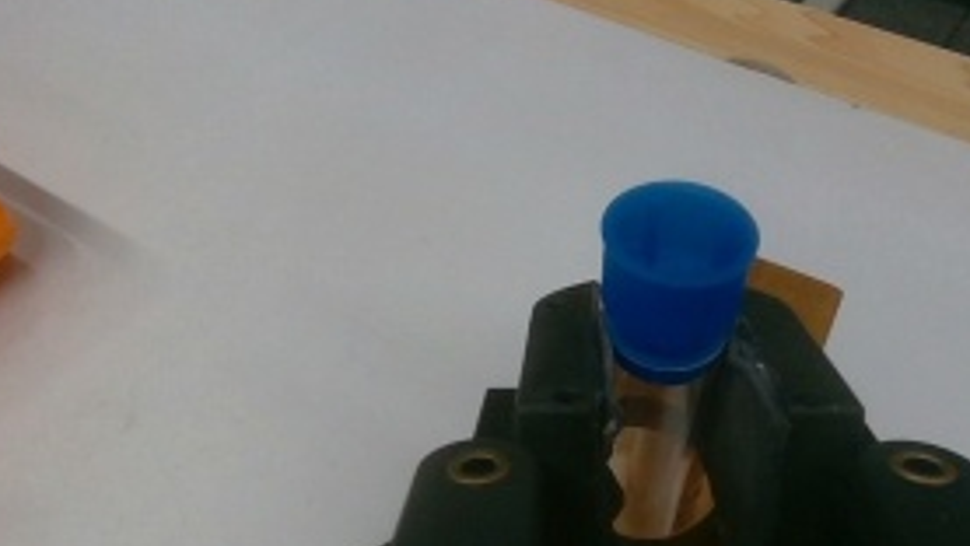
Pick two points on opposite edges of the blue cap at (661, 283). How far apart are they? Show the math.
Physical span ≈ 1.3 cm
Endpoints: (604, 283), (744, 283)
Span in the image = 744 − 604 = 140 px
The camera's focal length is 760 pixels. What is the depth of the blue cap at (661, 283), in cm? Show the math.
Depth = focal length × physical span / span in the image = 760 × 1.3 / 140 = 7.1 cm
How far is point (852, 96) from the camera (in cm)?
33.9
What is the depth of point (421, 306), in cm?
23.1
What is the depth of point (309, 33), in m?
0.321
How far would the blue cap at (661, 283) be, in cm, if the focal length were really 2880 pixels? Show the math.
Depth = focal length × physical span / span in the image = 2880 × 1.3 / 140 = 26.7 cm
